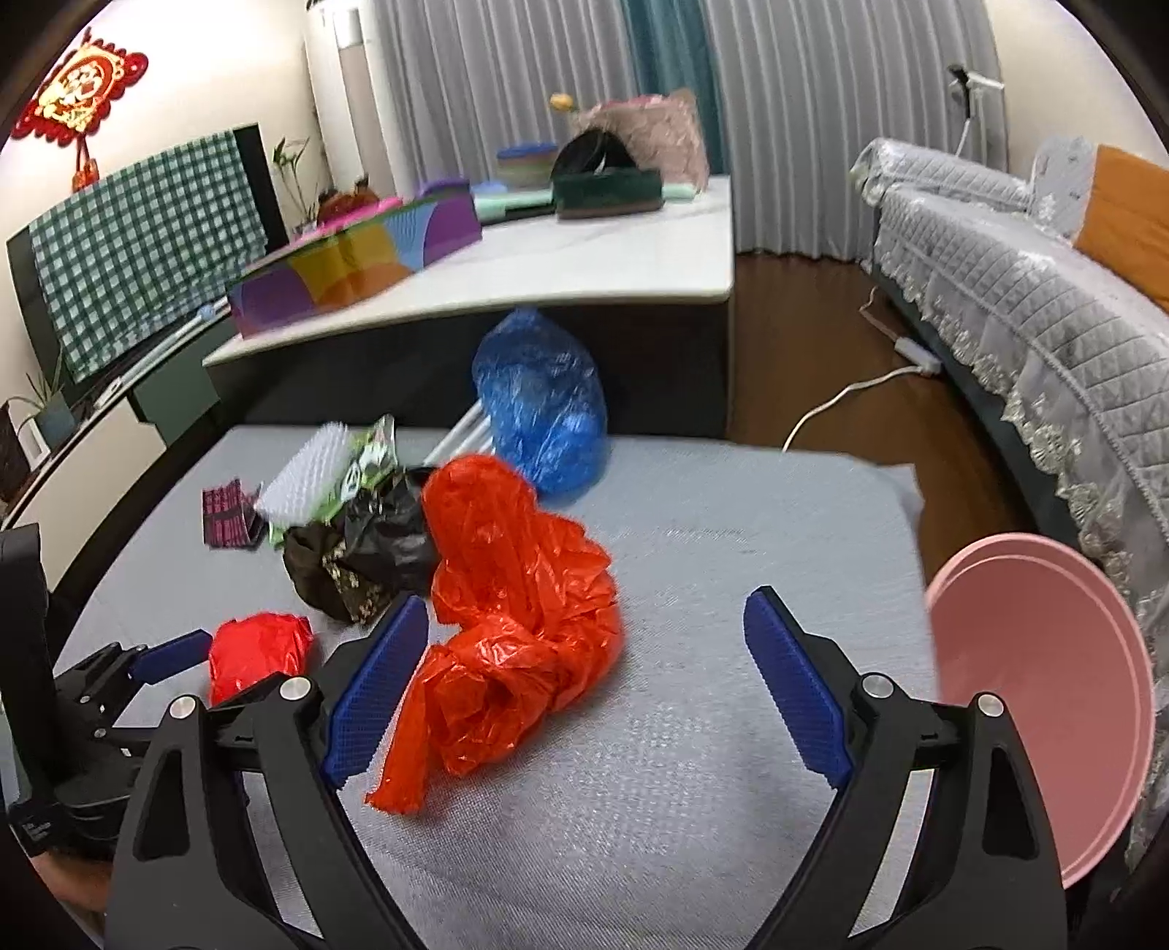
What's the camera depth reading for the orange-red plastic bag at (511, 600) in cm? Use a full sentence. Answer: From the lens, the orange-red plastic bag at (511, 600) is about 14.8 cm away.
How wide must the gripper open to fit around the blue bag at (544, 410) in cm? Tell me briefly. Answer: The blue bag at (544, 410) measures 7.0 cm across.
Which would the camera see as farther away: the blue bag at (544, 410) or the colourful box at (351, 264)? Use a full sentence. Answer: Seen from the camera, of the blue bag at (544, 410) and the colourful box at (351, 264) the further one is the colourful box.
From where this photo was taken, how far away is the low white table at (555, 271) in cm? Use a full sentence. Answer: From the viewpoint of this photo, the low white table at (555, 271) is 28.9 cm away.
